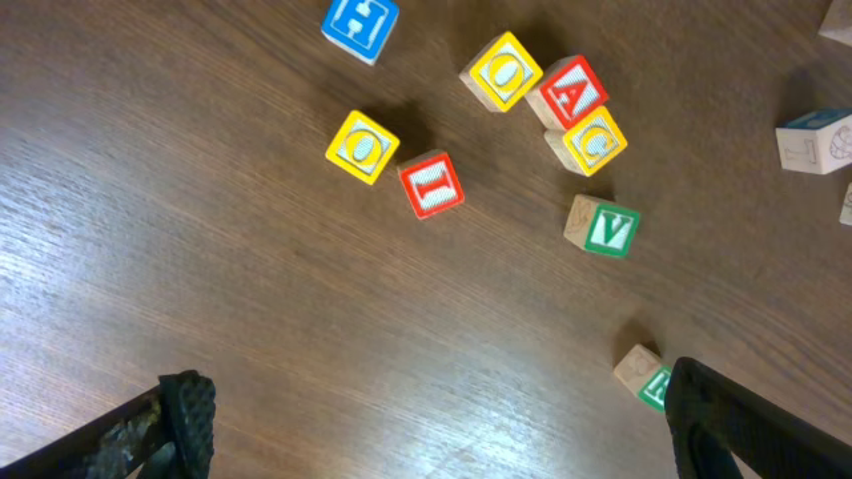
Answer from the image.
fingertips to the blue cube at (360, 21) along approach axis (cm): 17.2
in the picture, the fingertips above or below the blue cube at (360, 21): below
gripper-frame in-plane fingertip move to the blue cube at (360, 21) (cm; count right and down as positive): -3.3, -7.6
